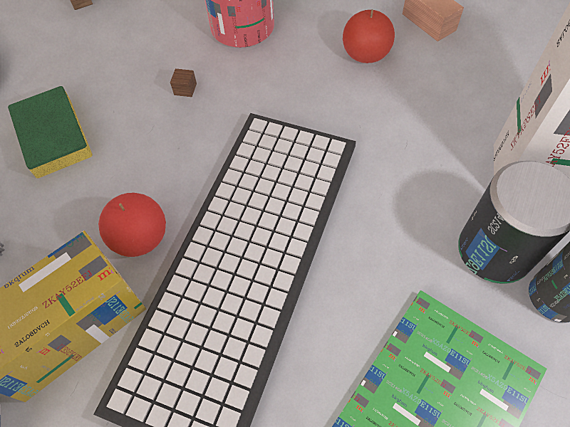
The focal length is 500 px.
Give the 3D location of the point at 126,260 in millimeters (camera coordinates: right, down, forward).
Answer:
(-164, 48, 521)

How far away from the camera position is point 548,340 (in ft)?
1.529

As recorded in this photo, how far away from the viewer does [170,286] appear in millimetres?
487

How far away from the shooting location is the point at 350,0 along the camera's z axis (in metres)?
0.710

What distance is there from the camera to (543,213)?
408mm

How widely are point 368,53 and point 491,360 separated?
14.70 inches

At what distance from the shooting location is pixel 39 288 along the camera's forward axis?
0.425 metres

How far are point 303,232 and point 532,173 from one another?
0.708 feet

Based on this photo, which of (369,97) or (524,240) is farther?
(369,97)

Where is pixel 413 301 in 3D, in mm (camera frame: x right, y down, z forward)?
(122, 84, 479)

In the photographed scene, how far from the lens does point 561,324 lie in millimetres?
473

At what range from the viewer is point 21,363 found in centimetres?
40.8

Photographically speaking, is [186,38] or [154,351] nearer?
[154,351]

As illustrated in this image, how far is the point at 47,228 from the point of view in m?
0.543

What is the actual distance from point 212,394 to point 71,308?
0.139 metres

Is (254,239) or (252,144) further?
(252,144)

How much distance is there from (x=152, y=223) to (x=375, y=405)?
0.264m
